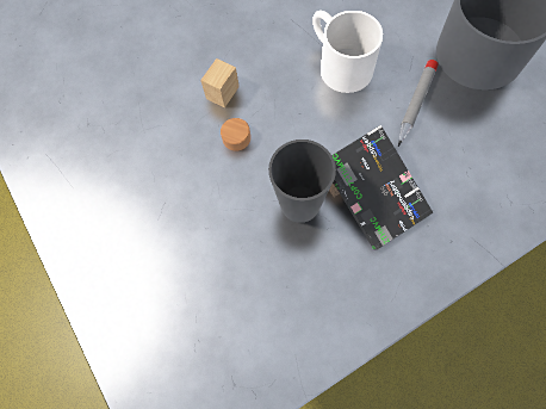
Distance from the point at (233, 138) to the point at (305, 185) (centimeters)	11
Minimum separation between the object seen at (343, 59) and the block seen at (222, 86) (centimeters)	12
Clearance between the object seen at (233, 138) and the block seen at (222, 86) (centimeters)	3
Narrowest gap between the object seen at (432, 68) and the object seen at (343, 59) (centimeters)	6
